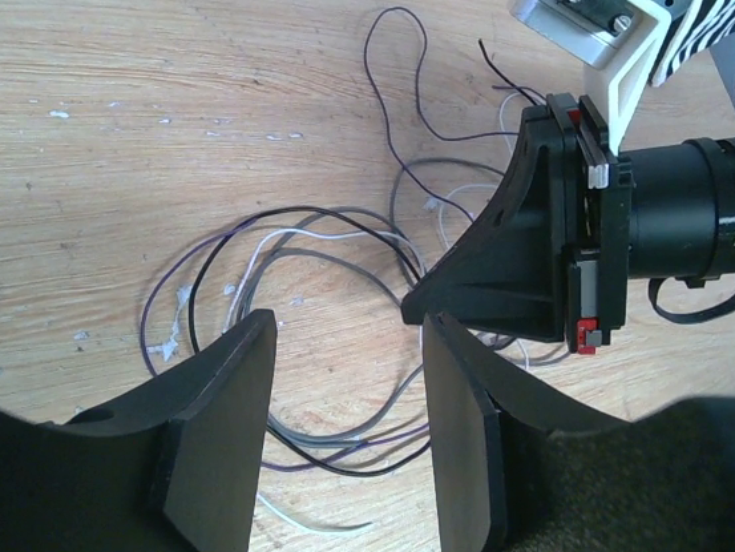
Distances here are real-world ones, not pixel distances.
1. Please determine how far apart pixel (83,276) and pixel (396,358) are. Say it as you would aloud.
Eighteen centimetres.
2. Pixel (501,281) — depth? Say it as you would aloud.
Twenty-five centimetres.
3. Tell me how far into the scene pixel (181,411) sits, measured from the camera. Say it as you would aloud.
Seven centimetres.
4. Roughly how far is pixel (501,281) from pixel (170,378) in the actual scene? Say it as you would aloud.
Nineteen centimetres.
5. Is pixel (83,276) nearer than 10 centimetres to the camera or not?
No.
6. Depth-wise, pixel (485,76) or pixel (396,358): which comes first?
Pixel (396,358).
